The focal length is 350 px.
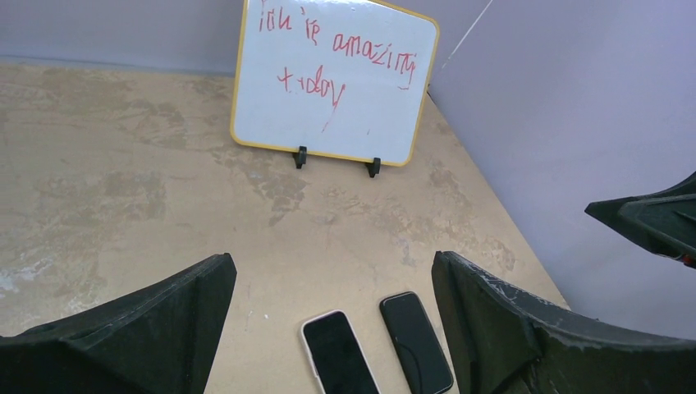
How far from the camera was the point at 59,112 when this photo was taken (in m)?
0.50

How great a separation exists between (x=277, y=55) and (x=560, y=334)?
23.18 inches

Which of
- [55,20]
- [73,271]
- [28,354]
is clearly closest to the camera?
[28,354]

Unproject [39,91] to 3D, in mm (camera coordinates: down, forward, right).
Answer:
(-159, 508, -456)

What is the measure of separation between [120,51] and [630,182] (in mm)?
948

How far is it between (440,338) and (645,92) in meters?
0.57

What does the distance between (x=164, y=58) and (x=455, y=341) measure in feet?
2.31

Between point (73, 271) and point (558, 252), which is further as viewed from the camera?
point (558, 252)

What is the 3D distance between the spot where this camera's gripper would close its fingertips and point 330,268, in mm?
416

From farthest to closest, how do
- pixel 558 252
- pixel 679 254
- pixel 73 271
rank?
pixel 558 252, pixel 73 271, pixel 679 254

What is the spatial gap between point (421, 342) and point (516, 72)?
0.64 metres

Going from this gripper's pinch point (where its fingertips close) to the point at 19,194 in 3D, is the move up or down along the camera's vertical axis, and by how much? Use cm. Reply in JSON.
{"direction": "up", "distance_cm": 3.3}

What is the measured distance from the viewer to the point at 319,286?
20.82 inches

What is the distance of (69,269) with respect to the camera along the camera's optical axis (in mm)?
406

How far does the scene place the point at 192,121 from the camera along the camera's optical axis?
0.59 meters

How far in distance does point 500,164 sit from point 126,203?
0.79m

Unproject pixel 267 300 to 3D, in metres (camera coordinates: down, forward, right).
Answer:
(0.137, 0.484, -0.118)

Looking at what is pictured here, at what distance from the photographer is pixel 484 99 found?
0.89m

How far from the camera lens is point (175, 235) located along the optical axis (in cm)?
47.9

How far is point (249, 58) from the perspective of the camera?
1.821 feet

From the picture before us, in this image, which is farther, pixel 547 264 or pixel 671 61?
pixel 547 264

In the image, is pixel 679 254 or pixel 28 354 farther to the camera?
pixel 679 254

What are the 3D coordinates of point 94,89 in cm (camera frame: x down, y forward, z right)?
(-17.5, 54.9, -40.7)

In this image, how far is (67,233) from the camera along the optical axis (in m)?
0.42

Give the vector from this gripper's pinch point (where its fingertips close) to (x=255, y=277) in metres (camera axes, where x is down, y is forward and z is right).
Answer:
(0.084, 0.347, -0.129)

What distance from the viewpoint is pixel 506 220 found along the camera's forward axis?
2.705 ft

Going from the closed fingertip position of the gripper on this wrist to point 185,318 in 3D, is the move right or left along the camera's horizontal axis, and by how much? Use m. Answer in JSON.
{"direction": "left", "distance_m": 0.042}
